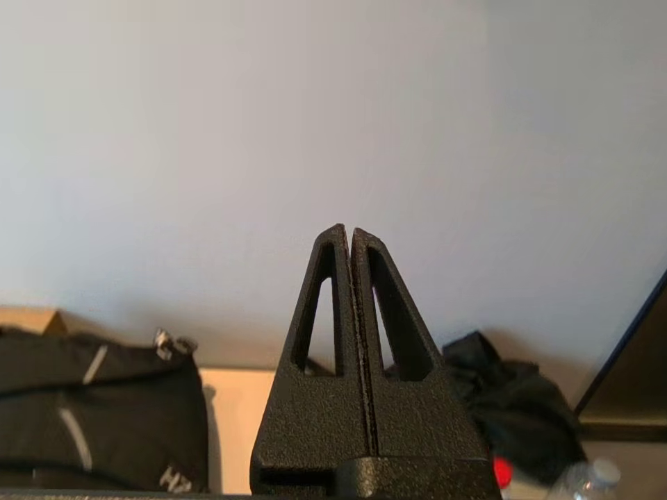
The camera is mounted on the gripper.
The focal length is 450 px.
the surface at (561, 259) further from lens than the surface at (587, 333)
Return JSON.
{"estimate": false}

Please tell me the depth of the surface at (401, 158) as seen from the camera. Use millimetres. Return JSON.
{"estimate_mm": 616}

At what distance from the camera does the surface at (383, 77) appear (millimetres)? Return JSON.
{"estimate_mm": 550}

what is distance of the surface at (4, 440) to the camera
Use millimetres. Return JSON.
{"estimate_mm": 482}

